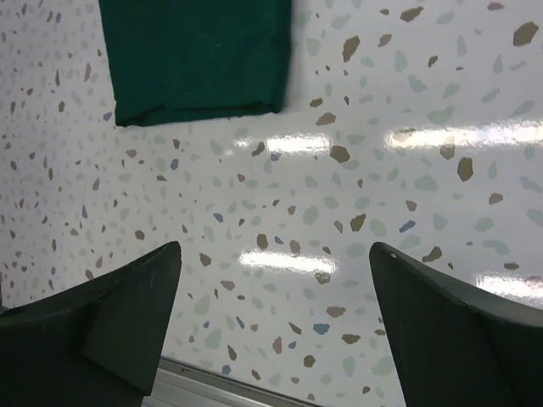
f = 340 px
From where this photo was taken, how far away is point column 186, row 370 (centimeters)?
44.6
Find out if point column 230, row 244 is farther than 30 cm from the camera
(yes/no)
Yes.
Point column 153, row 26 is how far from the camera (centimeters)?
40.7
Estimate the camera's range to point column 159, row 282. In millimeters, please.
121
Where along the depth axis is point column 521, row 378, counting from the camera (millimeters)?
60
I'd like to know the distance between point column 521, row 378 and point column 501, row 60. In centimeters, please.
29.5
